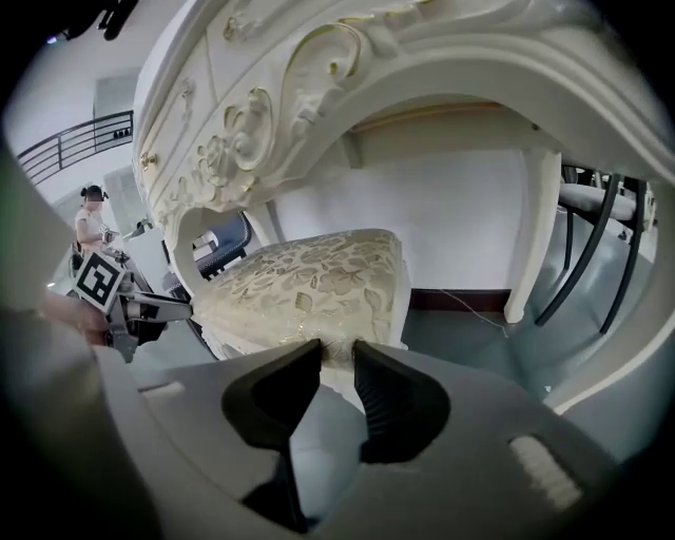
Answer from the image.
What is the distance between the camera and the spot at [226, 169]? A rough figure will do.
93 millimetres or so.
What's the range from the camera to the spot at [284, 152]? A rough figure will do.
It's about 77 millimetres away.
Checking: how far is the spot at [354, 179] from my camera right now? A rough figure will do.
Somewhere near 451 millimetres.
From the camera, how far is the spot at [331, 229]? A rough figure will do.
It's 584 millimetres away.
